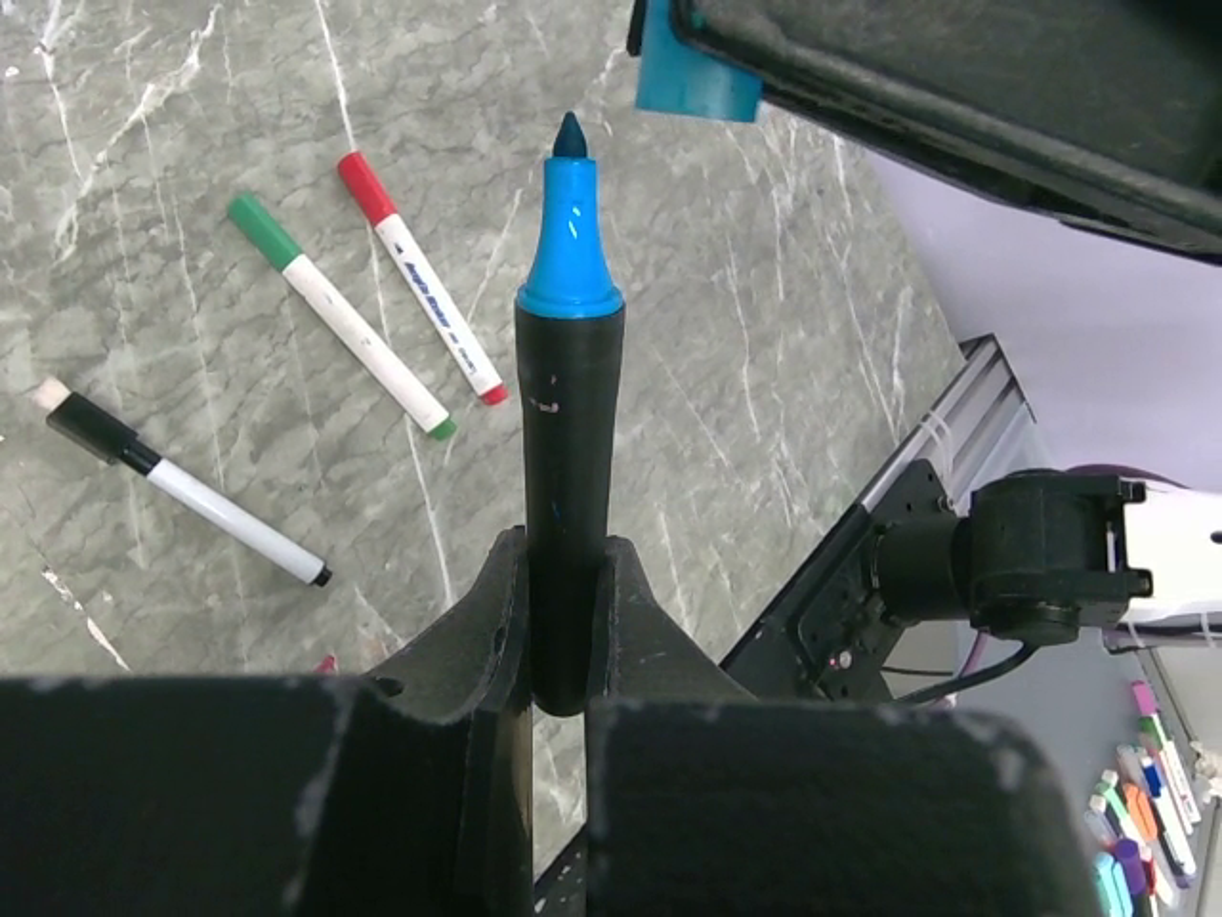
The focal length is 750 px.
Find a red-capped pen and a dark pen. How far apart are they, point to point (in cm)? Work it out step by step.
Red-capped pen: pixel (421, 277), depth: about 32.7 cm
Dark pen: pixel (569, 430), depth: about 11.0 cm
Offset across the image: about 10.8 cm
Depth offset = 32.7 - 11.0 = 21.7 cm
Total distance = sqrt(offset across the image^2 + depth offset^2) = sqrt(10.8^2 + 21.7^2) = 24.2 cm
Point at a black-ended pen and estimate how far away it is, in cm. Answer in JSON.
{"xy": [180, 486], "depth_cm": 25.7}
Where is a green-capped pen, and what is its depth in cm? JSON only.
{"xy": [340, 316], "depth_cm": 30.1}
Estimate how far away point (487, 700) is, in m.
0.076
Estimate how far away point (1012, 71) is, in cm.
8.5
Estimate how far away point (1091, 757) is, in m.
0.619
